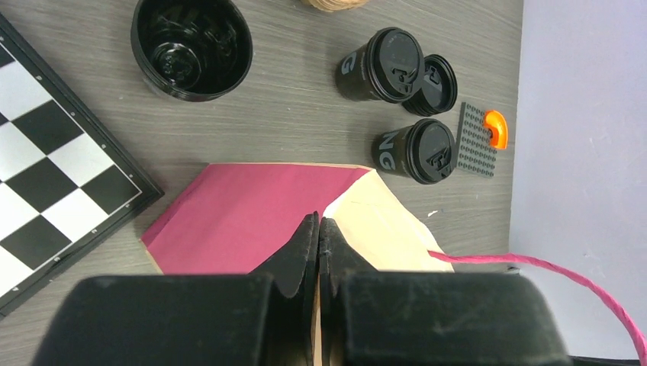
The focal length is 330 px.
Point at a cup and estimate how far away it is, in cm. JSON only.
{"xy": [189, 33], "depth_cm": 31.6}
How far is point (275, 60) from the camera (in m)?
0.416
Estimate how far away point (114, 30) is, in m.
0.320
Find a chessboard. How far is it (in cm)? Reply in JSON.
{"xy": [77, 188], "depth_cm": 29.5}
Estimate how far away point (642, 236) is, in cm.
59.8
